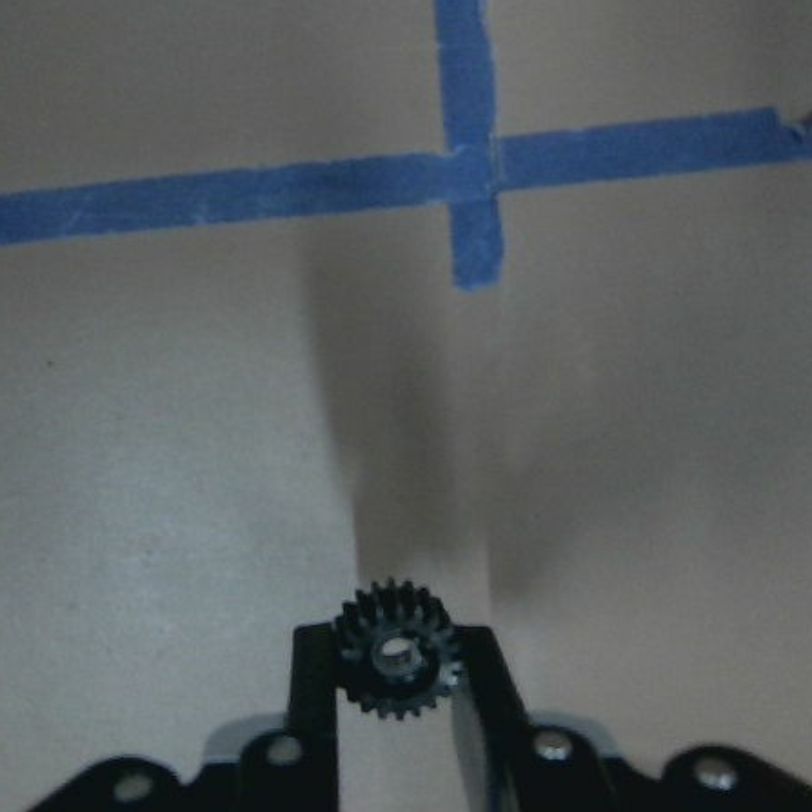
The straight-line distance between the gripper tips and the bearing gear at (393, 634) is 18 millimeters.
